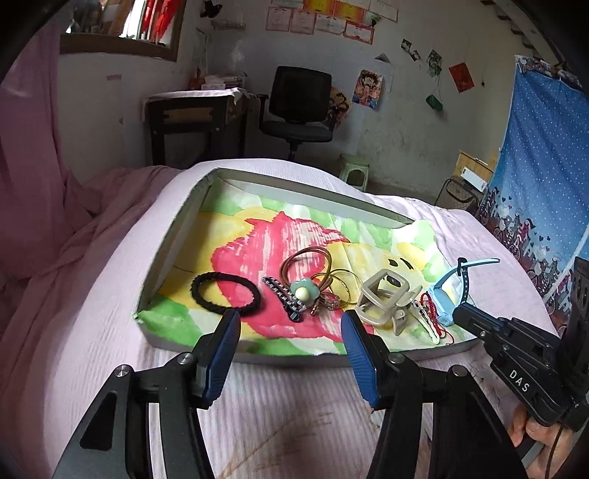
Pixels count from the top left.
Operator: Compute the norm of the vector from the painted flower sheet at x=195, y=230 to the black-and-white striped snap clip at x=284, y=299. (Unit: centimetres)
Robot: That's roughly 12 cm.
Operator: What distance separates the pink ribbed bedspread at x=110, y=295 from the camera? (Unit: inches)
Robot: Its depth is about 7 in.
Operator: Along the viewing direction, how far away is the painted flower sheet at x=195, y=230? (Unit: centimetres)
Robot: Maybe 22 cm.
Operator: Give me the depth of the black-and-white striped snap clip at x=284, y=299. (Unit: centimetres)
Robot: About 18 cm.
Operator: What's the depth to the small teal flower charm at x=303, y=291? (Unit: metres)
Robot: It's 0.18 m away.
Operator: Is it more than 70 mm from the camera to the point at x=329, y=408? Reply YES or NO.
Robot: YES
